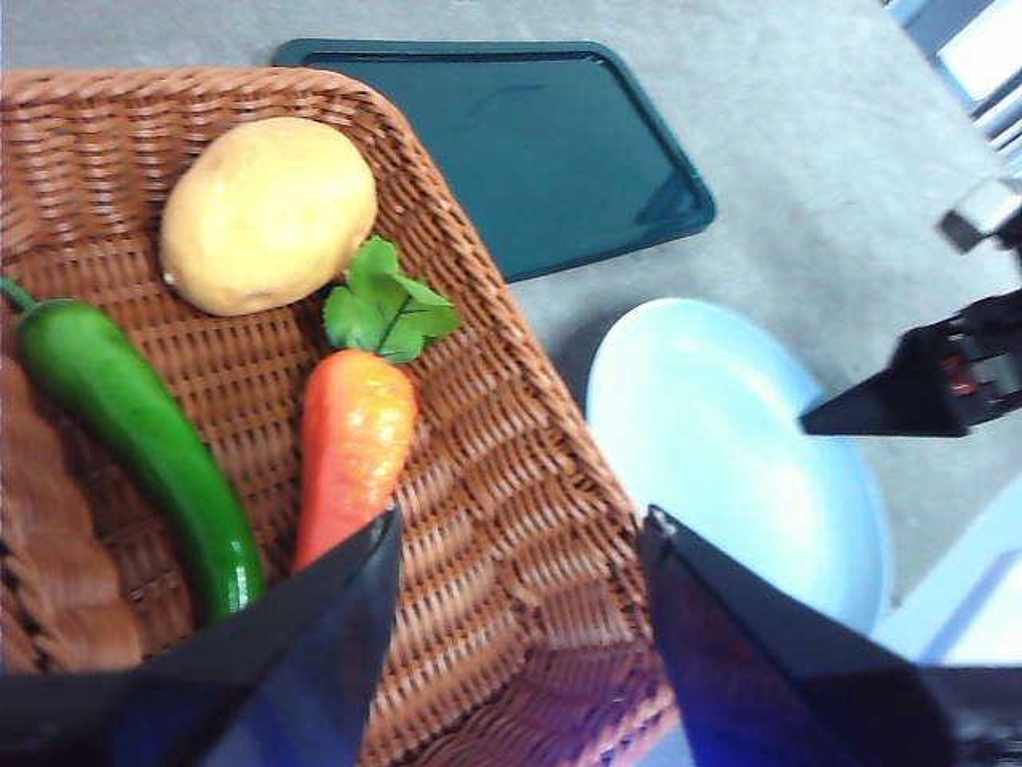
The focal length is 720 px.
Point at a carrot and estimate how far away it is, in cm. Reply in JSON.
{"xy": [360, 398], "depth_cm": 26.6}
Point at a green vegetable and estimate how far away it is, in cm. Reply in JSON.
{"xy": [385, 312], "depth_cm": 28.2}
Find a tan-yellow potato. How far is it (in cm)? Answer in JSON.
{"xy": [272, 211], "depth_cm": 26.3}
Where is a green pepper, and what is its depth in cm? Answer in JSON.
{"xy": [75, 355], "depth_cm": 23.6}
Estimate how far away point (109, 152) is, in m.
0.277
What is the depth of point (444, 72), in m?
0.448
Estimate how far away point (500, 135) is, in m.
0.447
